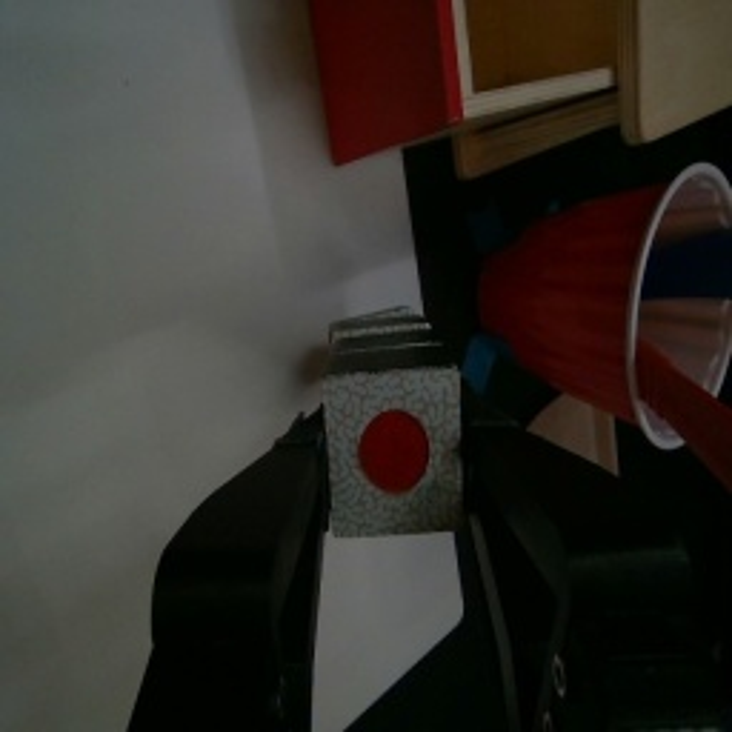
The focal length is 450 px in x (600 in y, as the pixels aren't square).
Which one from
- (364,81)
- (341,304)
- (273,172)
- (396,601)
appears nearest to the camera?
(364,81)

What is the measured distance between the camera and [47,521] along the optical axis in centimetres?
18.4

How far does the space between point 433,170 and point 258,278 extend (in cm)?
11.7

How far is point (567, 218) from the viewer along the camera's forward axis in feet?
0.79

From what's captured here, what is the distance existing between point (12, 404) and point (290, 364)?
116 millimetres

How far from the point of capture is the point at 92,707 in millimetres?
203

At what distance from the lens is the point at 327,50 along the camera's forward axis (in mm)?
209

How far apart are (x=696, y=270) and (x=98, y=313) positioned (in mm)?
304

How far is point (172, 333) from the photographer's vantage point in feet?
0.66

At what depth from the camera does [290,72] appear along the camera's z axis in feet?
0.70

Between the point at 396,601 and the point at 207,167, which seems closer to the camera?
the point at 207,167

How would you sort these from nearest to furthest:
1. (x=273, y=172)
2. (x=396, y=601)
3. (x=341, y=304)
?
(x=273, y=172)
(x=341, y=304)
(x=396, y=601)

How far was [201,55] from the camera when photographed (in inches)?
7.63

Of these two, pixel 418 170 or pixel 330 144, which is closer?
pixel 330 144

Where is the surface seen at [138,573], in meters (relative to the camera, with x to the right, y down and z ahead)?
(-0.107, 0.072, 0.206)

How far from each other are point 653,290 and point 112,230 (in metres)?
0.29

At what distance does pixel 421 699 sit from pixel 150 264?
0.900 ft

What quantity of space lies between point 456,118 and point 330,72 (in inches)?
3.52

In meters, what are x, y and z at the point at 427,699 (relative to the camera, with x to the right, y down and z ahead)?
(0.042, 0.177, 0.315)

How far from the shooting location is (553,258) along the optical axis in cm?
23.5

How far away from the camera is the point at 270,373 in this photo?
228 millimetres

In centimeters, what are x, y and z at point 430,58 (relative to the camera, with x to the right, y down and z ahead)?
(2.1, -7.9, 15.2)

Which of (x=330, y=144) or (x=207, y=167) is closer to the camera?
(x=207, y=167)
